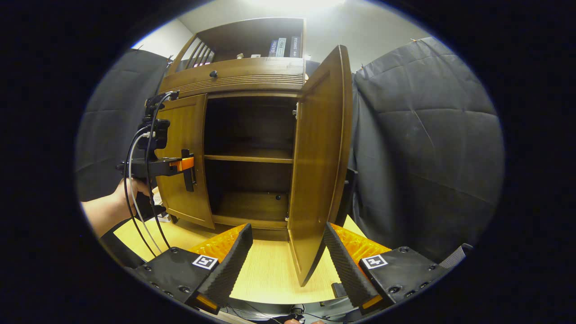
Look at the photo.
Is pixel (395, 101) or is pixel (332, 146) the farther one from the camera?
pixel (395, 101)

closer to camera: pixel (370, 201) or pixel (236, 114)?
pixel (236, 114)

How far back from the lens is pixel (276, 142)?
around 0.686 m

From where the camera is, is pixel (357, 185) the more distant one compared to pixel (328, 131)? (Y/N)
Y

